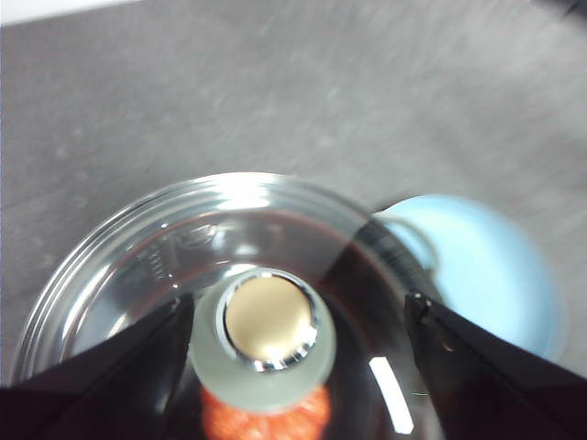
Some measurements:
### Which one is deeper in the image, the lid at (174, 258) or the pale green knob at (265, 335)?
the lid

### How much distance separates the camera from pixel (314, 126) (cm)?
51.7 centimetres

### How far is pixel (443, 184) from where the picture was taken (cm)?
50.1 centimetres

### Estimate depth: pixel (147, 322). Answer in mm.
107 millimetres

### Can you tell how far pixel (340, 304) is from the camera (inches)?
12.2 inches

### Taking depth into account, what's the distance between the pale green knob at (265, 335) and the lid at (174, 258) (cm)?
11.3 centimetres

